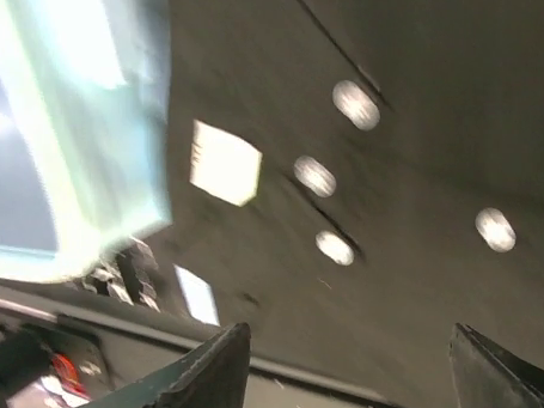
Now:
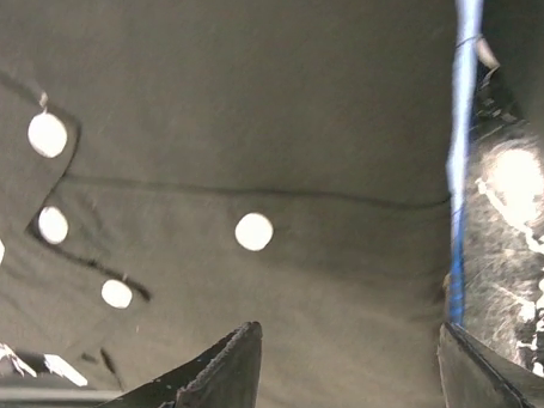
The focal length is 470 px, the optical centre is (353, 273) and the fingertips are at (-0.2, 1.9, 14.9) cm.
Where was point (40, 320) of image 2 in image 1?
[243, 250]
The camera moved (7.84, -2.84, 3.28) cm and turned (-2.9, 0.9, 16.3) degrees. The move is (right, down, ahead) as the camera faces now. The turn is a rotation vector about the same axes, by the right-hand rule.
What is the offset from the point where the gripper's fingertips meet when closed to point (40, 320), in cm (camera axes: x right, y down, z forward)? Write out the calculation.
Same point in image 1: (243, 250)
Lens distortion: small
Corrected for the turn = (243, 250) rotated by (2.9, -0.9, -16.3) degrees = (230, 259)
Disparity in x = 230 − 40 = 190 px
Pixels from centre = 230 − 353 = -123 px
Depth = (focal length × move right − pixels from centre × move ahead) ÷ disparity = (470 × 7.84 − (-123) × 3.28) ÷ 190 = (3684.8 − (-403.44)) ÷ 190 = 4088.24 ÷ 190 = 21.5 cm
Right of the camera ≈ -14.6 cm
Down from the camera ≈ 2.2 cm
From the fingertips = (right, down, depth) − fingertips = (-14.6, 2.2, 21.5) − (-0.2, 1.9, 14.9) = (-14.4, 0.3, 6.6) cm
If I closed now, would that point be between the fingertips? no
